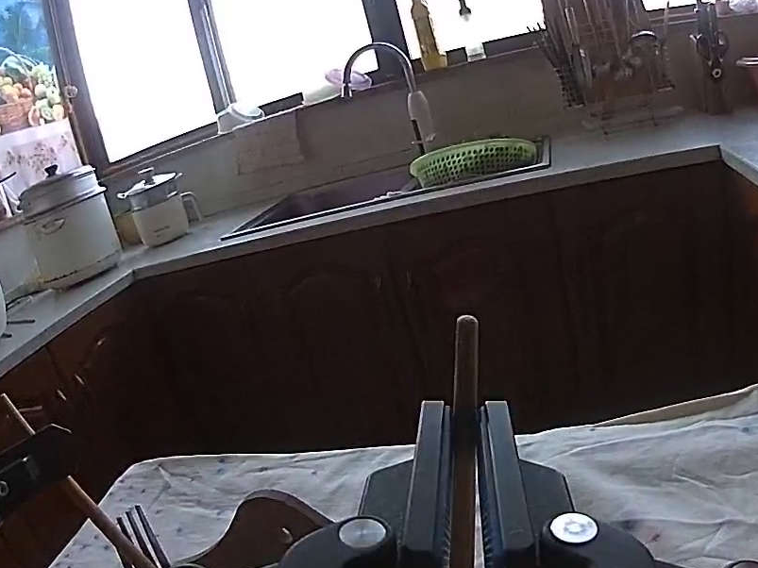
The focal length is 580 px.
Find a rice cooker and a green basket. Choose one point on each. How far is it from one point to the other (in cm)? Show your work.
Rice cooker: pixel (68, 223), depth ~ 129.6 cm
Green basket: pixel (472, 159), depth ~ 130.5 cm
Offset across the image ~ 107.7 cm
Depth offset = 130.5 - 129.6 = 0.9 cm
Straight-line distance = sqrt(offset across the image**2 + depth offset**2) = sqrt(107.7**2 + 0.9**2) = 107.7 cm
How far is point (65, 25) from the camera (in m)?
1.83
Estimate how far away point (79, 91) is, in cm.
193.0
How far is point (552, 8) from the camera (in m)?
1.50
